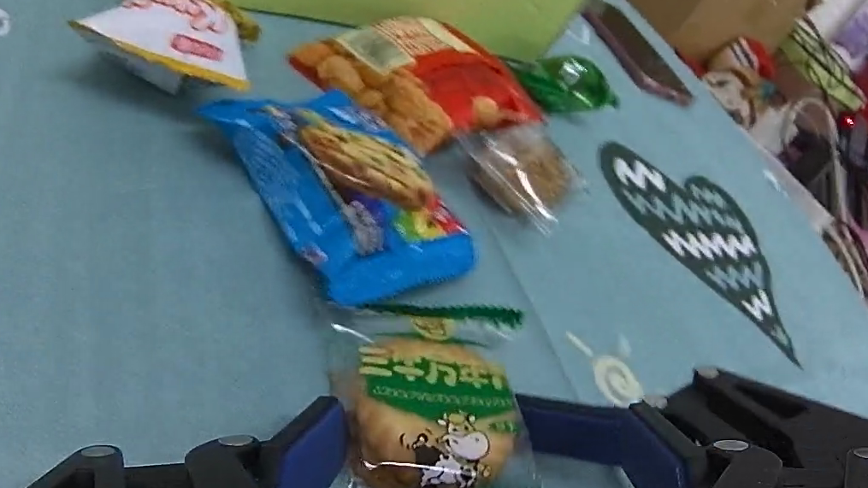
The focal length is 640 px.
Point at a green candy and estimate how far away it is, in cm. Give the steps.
Position in the image: (570, 82)
Edge pixels: (560, 54), (566, 115)
Apparent span = √((566 - 560)² + (115 - 54)²) = 61 px
Actual span ≈ 3.5 cm
Distance = focal length · actual span / apparent span = 640 · 3.5 / 61 = 36.7 cm
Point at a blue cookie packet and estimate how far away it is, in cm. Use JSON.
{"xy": [340, 194], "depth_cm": 19.2}
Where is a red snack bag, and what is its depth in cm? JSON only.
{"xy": [425, 79], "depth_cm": 25.9}
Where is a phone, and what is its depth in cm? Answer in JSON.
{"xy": [635, 59], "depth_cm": 51.4}
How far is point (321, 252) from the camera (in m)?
0.185
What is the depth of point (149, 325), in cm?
15.5
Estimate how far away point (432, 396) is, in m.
0.155
